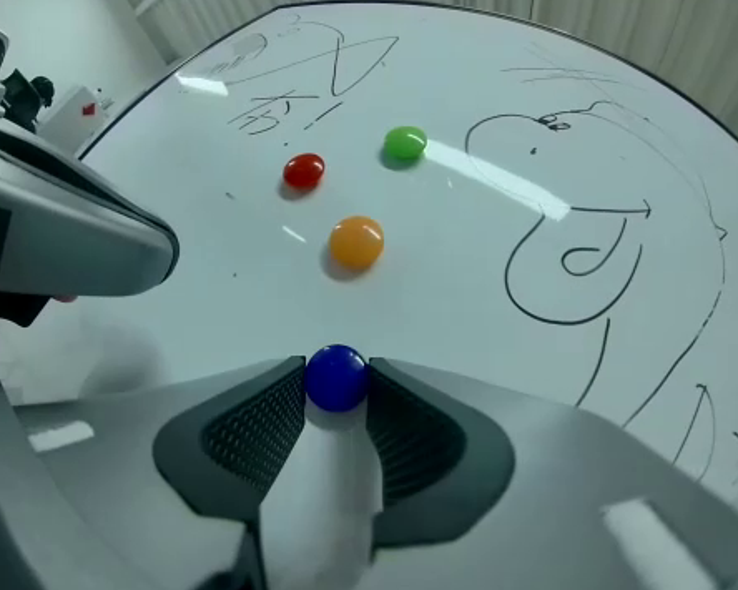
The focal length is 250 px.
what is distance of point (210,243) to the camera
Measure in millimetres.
Looks like 145 mm.
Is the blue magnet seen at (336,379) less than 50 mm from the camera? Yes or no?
no
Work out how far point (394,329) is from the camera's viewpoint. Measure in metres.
0.123 m or so.
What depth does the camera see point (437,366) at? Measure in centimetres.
Depth: 11.7 cm.
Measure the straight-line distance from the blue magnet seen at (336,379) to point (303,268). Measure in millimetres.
It comes to 61 mm.
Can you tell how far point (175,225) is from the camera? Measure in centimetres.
Point (175,225) sits about 15.3 cm away.
